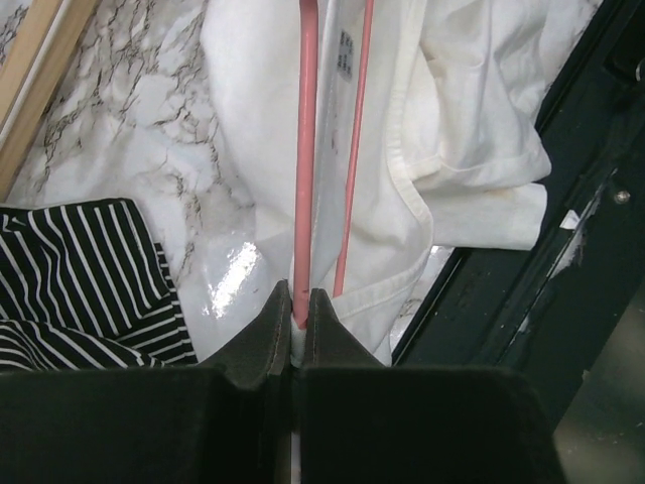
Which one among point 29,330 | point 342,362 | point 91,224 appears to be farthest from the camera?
point 91,224

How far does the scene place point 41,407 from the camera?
0.032 m

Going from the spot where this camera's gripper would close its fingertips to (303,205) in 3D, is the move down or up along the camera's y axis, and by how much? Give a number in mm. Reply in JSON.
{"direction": "up", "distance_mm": 31}

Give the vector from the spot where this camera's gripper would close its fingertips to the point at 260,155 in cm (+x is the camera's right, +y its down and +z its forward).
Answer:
(-3.1, -7.1, 7.8)

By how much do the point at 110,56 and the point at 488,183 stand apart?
0.298m

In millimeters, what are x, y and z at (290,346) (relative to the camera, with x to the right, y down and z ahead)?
(-8, 23, 91)

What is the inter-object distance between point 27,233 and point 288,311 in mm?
233

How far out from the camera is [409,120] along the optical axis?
238mm

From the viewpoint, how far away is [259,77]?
8.53 inches

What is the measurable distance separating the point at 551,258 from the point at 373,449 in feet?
1.052

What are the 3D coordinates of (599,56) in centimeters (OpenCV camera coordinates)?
(21.6, -15.0, 30.8)

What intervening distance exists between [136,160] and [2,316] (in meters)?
0.138

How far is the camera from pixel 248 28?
0.706 feet

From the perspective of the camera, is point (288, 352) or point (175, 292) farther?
point (175, 292)

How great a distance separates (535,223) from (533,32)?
0.132 metres

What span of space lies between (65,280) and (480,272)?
0.295 metres

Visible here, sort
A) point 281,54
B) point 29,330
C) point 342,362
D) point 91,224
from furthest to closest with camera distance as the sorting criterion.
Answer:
point 91,224 > point 29,330 > point 281,54 > point 342,362

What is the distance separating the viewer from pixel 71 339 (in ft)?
0.807

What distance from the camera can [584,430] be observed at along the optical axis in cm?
29.6

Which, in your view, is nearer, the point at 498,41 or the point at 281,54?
the point at 281,54

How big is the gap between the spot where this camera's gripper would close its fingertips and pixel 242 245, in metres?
0.161

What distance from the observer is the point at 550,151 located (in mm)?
306

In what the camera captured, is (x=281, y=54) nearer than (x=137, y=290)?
Yes

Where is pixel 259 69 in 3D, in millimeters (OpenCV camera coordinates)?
(-36, -98, 216)

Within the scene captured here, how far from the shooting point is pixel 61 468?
0.030 metres

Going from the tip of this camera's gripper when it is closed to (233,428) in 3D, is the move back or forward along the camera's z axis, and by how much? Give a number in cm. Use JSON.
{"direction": "back", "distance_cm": 9.9}

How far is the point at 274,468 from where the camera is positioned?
72 millimetres
